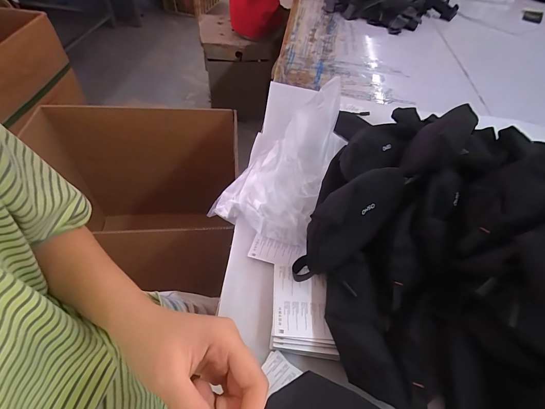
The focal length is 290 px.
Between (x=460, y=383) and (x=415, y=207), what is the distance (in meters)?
0.211

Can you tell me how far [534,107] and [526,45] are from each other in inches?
9.78

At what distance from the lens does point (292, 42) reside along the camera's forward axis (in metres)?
1.000

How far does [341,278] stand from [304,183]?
6.81 inches

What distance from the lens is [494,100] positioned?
3.981 ft

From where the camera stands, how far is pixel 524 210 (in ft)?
1.154

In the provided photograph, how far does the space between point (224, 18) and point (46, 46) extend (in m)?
0.907

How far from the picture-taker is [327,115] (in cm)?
54.7

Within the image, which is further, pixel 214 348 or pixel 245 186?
pixel 245 186

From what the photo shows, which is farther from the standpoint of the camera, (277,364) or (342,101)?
(342,101)

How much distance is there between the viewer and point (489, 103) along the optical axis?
122.4cm

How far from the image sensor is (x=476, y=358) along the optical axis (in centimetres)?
33.9

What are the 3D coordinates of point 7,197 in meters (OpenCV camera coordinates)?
(-0.195, -0.005, 0.217)

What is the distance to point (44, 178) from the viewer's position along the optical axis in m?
0.276

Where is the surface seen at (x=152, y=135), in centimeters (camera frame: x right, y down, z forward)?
(-51.8, -30.0, 127.9)

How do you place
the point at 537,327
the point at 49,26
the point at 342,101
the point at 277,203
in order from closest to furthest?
the point at 537,327
the point at 277,203
the point at 342,101
the point at 49,26

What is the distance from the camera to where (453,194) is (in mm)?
424

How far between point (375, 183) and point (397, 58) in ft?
2.548

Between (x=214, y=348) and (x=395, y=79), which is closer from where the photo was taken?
(x=214, y=348)

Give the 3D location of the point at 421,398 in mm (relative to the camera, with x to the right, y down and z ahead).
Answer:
(168, 220, 333)

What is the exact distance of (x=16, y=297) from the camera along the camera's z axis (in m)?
0.200

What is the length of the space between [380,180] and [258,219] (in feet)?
0.620

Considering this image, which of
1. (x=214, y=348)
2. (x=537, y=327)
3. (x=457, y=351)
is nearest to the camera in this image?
(x=214, y=348)
